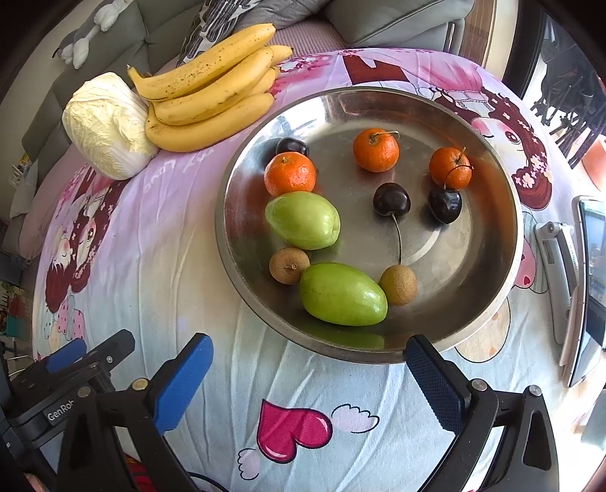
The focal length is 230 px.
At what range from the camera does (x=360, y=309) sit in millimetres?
127

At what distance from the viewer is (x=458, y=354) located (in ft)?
0.405

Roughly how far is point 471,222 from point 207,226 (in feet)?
0.740

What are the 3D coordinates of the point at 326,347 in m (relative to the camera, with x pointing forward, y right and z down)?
(0.120, 0.010, 0.043)

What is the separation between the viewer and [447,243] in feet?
0.496

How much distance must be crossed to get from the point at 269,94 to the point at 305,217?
0.667ft

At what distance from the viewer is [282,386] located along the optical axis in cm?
14.2

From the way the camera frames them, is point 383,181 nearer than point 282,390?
No

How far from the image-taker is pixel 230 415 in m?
0.140

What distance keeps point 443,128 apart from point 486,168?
0.055 meters

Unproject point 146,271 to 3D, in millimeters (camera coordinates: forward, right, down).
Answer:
(197, -164, 5)

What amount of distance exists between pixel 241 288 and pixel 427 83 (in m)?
0.329

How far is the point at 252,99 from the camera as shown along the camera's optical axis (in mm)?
216

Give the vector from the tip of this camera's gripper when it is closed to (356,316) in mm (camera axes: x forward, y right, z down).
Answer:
(-1, 27, -8)

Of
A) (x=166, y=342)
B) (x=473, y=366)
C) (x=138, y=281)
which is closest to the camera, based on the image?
(x=473, y=366)

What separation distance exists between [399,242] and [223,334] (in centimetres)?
14.6

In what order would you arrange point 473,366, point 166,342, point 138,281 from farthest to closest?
point 138,281 > point 166,342 > point 473,366

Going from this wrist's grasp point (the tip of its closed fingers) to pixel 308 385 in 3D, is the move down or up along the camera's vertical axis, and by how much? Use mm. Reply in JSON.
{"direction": "down", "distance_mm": 41}

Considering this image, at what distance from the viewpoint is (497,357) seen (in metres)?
0.114

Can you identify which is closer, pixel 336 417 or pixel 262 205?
pixel 336 417

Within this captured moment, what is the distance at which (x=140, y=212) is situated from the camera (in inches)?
8.84

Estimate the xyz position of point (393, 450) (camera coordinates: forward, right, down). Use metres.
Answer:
(0.112, 0.058, 0.123)

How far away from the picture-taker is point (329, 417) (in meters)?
0.129

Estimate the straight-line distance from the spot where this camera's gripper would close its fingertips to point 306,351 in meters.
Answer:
0.027

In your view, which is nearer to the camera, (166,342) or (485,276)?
(485,276)

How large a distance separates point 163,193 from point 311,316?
0.220 metres

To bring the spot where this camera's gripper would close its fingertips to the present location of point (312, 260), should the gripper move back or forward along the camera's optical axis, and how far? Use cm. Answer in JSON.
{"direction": "forward", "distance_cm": 3.9}
